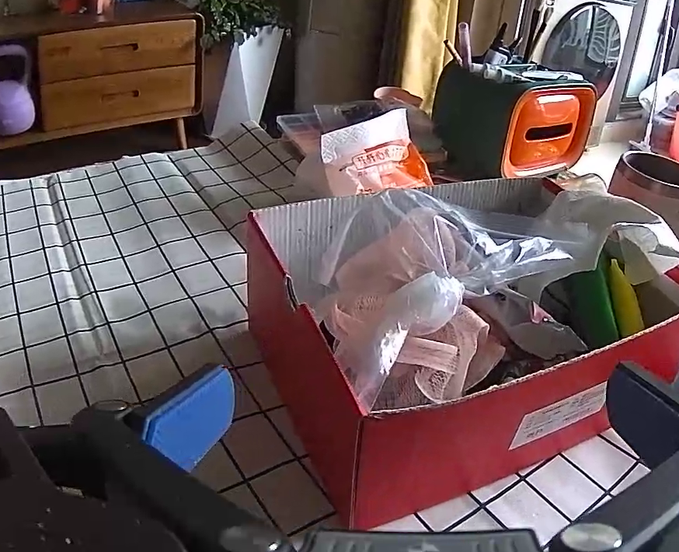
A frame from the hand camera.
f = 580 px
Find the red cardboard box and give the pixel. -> (428,458)
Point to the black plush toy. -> not found
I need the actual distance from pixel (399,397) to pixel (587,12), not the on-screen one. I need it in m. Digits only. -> 2.089
